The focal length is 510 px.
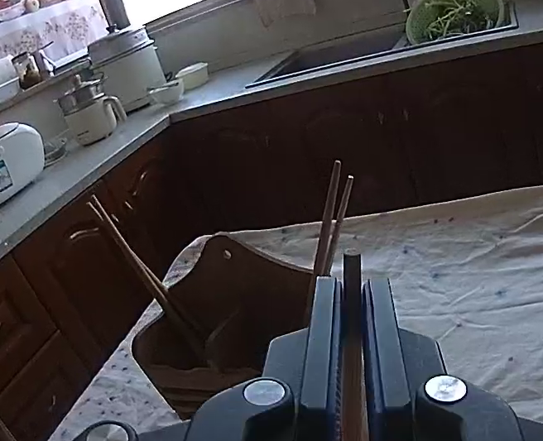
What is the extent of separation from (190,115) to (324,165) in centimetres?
44.7

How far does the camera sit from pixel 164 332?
1.285 ft

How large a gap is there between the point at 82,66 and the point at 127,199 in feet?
2.66

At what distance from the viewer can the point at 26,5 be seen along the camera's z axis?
72.52 inches

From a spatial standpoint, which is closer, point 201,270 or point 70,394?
point 201,270

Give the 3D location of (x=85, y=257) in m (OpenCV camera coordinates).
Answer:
(-0.486, 0.105, 1.270)

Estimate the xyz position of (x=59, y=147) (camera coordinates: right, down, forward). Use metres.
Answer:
(-0.734, -0.229, 1.631)

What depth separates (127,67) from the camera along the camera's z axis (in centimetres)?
178.8

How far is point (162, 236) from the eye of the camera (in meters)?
1.53

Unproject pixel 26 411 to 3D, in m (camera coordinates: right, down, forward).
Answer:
(-0.586, 0.458, 1.045)

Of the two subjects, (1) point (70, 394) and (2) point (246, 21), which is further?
(2) point (246, 21)

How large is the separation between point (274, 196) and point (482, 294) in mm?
1147

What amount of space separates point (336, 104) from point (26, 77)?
119.4 centimetres

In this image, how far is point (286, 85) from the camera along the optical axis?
1367mm

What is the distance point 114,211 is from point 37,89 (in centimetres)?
71.1

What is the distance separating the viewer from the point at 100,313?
4.235 ft

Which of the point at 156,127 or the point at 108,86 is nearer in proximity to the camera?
the point at 156,127

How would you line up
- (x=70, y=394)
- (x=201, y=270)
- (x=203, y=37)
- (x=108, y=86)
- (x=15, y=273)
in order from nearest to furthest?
(x=201, y=270)
(x=15, y=273)
(x=70, y=394)
(x=108, y=86)
(x=203, y=37)

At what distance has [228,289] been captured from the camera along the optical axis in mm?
380

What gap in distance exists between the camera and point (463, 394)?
0.249 feet

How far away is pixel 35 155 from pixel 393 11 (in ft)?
4.17

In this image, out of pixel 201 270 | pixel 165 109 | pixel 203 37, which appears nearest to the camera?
pixel 201 270

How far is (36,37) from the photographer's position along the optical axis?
74.62 inches
